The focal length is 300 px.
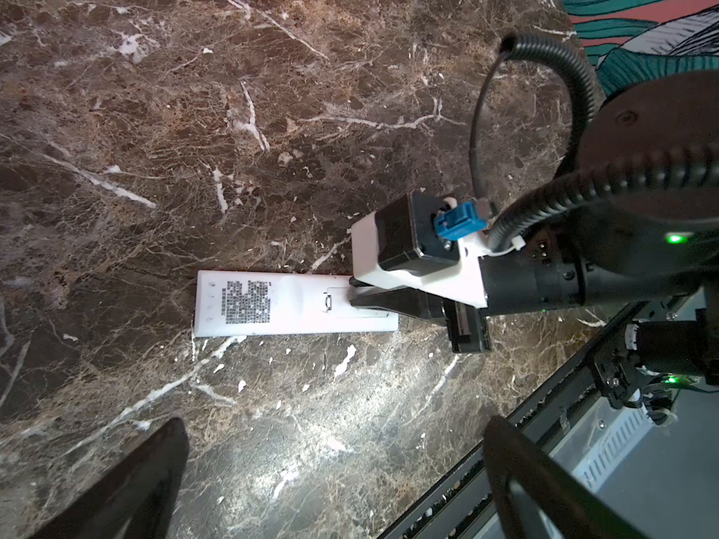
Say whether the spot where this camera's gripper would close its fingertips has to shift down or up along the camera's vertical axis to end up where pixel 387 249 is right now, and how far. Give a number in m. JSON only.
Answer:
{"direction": "up", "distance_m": 0.057}

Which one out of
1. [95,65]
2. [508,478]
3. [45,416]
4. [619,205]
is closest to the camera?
[508,478]

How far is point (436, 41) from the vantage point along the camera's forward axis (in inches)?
16.30

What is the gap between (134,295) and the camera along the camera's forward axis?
0.728 ft

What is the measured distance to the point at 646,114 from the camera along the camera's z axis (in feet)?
0.40

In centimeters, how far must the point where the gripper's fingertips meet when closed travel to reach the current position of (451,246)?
9.3

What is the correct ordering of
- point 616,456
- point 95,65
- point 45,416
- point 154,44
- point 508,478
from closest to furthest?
point 508,478 < point 45,416 < point 95,65 < point 154,44 < point 616,456

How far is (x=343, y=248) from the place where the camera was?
0.999 feet

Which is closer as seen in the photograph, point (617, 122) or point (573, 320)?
point (617, 122)

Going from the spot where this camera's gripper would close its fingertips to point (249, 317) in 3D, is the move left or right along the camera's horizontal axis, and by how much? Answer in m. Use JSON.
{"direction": "left", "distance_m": 0.080}

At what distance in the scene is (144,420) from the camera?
213 mm

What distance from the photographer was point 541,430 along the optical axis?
37.2 cm

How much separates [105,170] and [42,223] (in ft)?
0.19

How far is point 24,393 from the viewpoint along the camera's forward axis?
0.19m

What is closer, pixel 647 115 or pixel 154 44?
pixel 647 115

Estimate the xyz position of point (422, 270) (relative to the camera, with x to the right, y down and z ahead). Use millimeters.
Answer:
(30, 0, 151)

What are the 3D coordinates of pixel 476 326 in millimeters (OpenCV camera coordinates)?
(72, 33, 199)

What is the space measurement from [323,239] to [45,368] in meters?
0.23

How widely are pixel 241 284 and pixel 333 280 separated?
7.9 cm

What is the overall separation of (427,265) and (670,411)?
55.1 centimetres

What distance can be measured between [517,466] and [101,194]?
0.988ft

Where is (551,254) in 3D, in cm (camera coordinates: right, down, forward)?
(11.0, -0.9, 18.7)

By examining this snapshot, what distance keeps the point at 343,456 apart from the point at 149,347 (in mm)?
183

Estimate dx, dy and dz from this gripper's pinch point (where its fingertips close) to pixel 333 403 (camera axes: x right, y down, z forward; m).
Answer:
(-0.016, 0.064, 0.181)

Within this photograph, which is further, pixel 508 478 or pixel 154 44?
pixel 154 44

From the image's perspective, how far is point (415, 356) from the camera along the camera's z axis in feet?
1.05

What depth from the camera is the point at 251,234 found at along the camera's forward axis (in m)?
0.27
